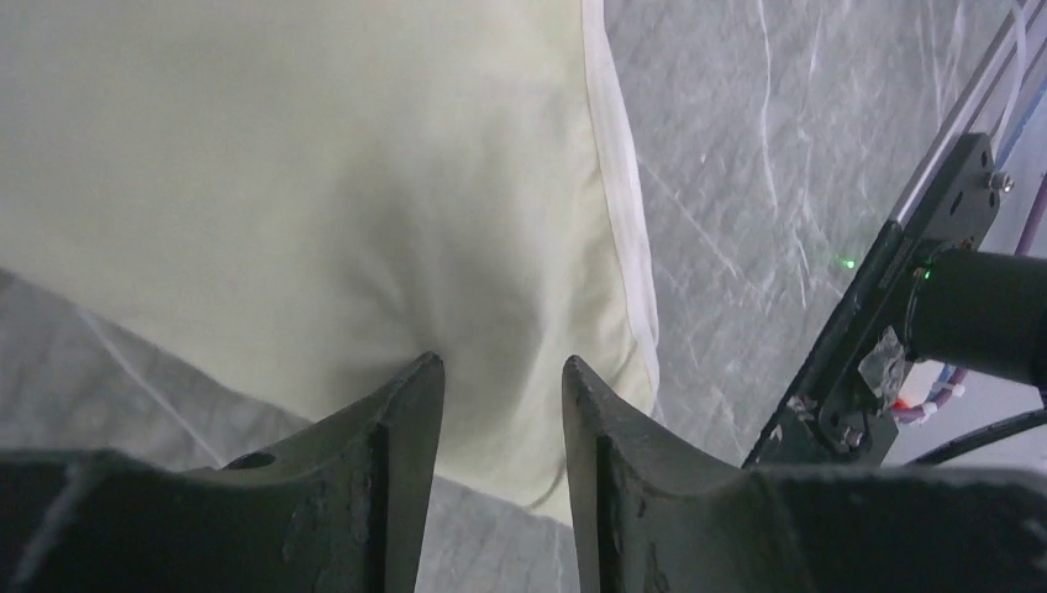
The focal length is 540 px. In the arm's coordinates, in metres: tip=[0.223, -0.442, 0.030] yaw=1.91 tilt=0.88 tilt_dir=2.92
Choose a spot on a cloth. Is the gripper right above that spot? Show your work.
Cloth: pixel (321, 184)
Where the gripper would land: (474, 349)
Offset right in the picture ≈ -0.043 m
Offset up in the picture ≈ 0.048 m
Picture right, in the arm's axes = (cos(yaw), sin(yaw)) = (cos(1.91), sin(1.91)) = (-0.333, 0.943)
Picture up, in the arm's axes = (-sin(yaw), cos(yaw)) = (-0.943, -0.333)
Move = offset right · picture right + offset up · picture up = -0.043 · (-0.333, 0.943) + 0.048 · (-0.943, -0.333) = (-0.031, -0.057) m
New position = tip + move = (0.223, -0.442) + (-0.031, -0.057) = (0.192, -0.499) m
Length of the move = √((-0.031)² + (-0.057)²) = 0.065 m
Lined up (within 0.02 m)? 0.065 ≥ 0.02, so no
